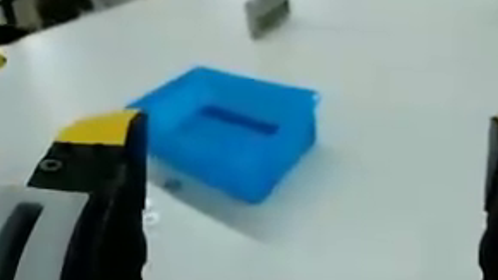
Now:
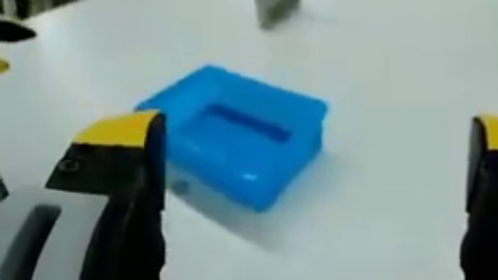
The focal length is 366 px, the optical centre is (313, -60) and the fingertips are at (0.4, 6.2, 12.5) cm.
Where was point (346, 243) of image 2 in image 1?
[345, 232]
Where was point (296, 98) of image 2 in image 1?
[286, 91]
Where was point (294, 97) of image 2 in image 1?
[284, 89]
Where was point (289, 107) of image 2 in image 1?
[280, 101]
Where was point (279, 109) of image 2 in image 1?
[270, 104]
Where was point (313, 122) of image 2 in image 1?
[305, 114]
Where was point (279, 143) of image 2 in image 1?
[270, 137]
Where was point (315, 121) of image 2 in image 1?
[307, 112]
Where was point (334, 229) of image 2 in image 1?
[332, 219]
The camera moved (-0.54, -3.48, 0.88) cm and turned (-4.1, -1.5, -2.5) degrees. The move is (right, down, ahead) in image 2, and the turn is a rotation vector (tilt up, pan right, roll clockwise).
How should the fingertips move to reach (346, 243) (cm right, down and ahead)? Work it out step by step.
Match in image 1: (345, 232)
Lens distortion: too large to triangulate
Depth: about 21.3 cm
Right of the camera: about 2.5 cm
Down from the camera: about 23.6 cm
Offset = (right, down, depth) - fingertips = (2.5, 23.6, 21.3) - (0.4, 6.2, 12.5) = (2.1, 17.4, 8.8) cm
Would the fingertips close on that exact spot? no
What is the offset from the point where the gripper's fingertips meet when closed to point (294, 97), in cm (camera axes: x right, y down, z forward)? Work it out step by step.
Match in image 1: (284, 89)
Lens distortion: large, but it has little effect on this depth
Corrected for the turn = (284, 89) rotated by (4.1, 1.5, 2.5) degrees = (289, 58)
Parallax in y = 58 - 97 = -39 px
Pixels from centre = 58 - (-60) = 118 px
Depth = (focal length * move down - pixels from centre * move ahead) / parallax = (366 * (-3.48) - 118 * 0.88) / (-39) = (-1273.68 - 103.84) / (-39) = -1377.52 / (-39) = 35.3 cm
Right of the camera: about -2.0 cm
Down from the camera: about 16.1 cm
Offset = (right, down, depth) - fingertips = (-2.0, 16.1, 35.3) - (0.4, 6.2, 12.5) = (-2.4, 9.9, 22.8) cm
Would the fingertips close on that exact spot? no
